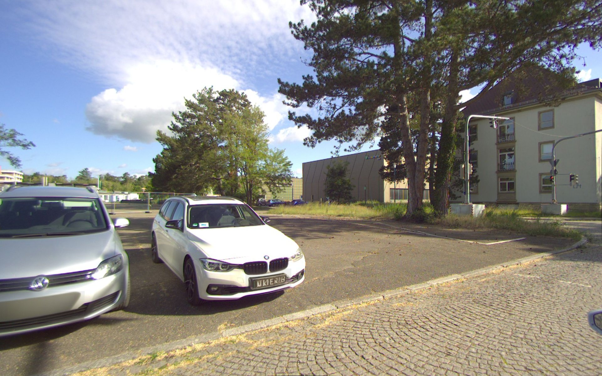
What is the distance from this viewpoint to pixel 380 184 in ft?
184

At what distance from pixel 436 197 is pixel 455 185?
3081 centimetres

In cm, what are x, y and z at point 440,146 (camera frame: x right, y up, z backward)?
(747, 228, -1682)

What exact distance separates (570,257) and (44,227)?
35.0 feet

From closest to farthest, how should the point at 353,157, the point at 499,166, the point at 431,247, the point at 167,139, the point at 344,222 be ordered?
the point at 431,247
the point at 344,222
the point at 499,166
the point at 167,139
the point at 353,157

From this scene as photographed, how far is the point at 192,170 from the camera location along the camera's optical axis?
1809 inches

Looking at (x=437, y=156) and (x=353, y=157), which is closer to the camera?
(x=437, y=156)

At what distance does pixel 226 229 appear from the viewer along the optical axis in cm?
482

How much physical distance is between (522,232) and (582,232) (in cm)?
309

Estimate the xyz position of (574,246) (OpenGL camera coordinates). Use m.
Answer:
(8.29, -1.65, -9.44)

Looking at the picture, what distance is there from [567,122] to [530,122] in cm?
346

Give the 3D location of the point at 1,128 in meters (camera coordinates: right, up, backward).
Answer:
(-11.60, 2.28, -11.86)

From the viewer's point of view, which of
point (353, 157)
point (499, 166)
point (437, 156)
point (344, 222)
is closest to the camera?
point (344, 222)

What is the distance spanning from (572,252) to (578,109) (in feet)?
112

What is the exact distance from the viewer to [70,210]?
200 inches

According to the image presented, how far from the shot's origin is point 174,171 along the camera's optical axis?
4490cm

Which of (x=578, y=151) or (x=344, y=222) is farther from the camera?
(x=578, y=151)

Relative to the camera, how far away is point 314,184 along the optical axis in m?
73.9

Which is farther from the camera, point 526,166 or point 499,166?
point 499,166

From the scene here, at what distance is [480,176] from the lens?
4114 cm

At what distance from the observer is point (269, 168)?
1656 inches

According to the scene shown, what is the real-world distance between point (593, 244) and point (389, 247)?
6.66m

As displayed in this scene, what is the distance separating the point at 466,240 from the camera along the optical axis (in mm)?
9918
